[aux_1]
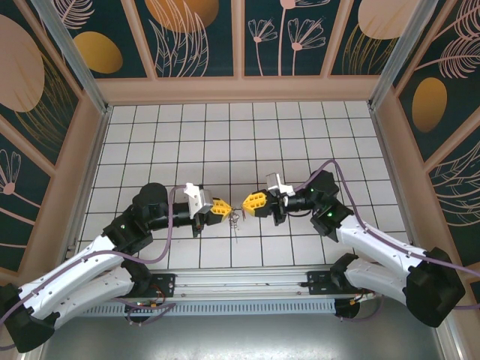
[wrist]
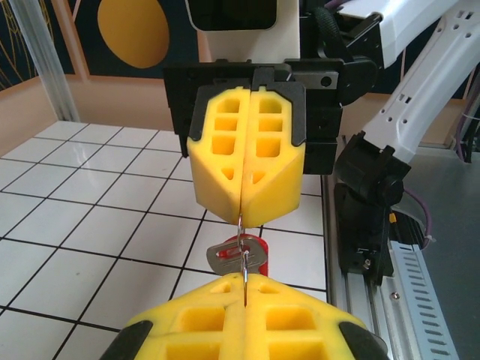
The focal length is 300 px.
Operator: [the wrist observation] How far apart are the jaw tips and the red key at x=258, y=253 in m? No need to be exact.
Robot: 0.03
